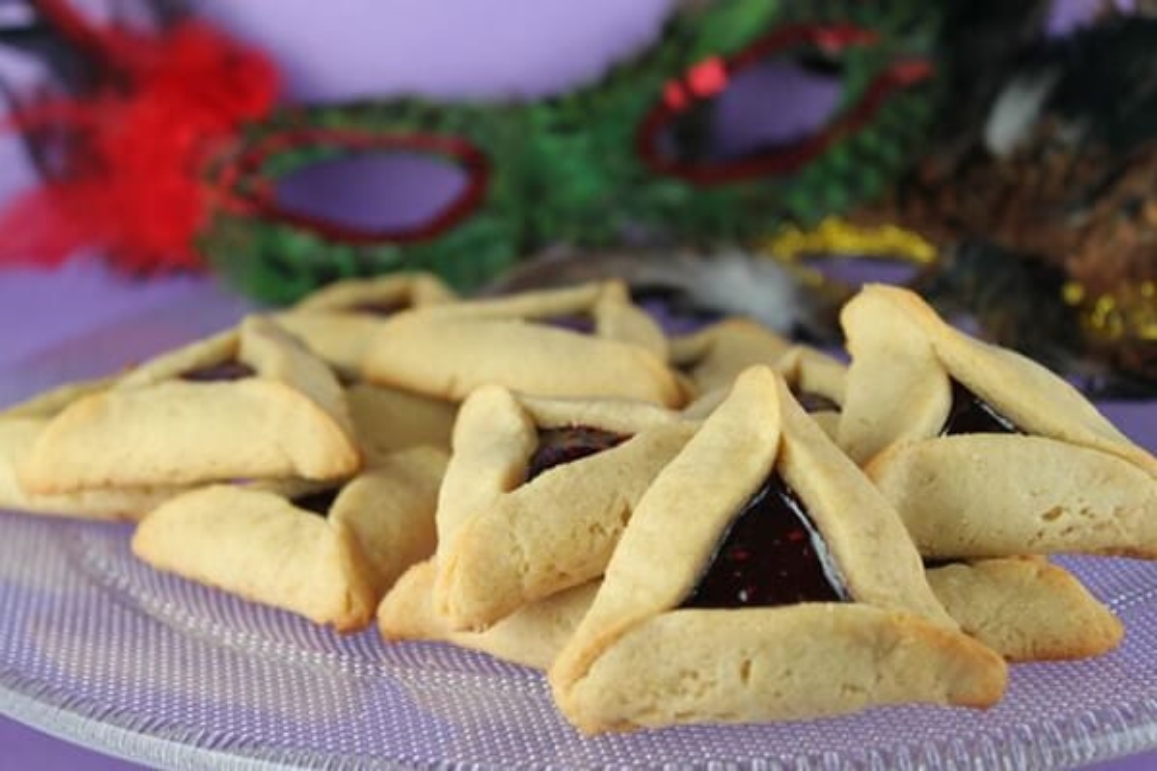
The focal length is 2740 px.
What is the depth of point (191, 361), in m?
0.456
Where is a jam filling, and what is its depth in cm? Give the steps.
Position in the image: (770, 558)
Edge pixels: (681, 606), (818, 532)
Size in pixels = √((818 − 681)² + (606 − 532)²) = 156 px
Actual size ≈ 2.0 cm
Depth = focal length × actual size ÷ size in pixels = 2740 × 2.0 ÷ 156 = 35.1 cm
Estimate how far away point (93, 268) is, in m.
0.664
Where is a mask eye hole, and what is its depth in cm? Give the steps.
Position in the image: (760, 99)
Edge pixels: (637, 149), (922, 60)
Size in pixels = √((922 − 637)² + (149 − 60)²) = 299 px
Actual size ≈ 6.6 cm
Depth = focal length × actual size ÷ size in pixels = 2740 × 6.6 ÷ 299 = 60.5 cm
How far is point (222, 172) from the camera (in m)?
0.583
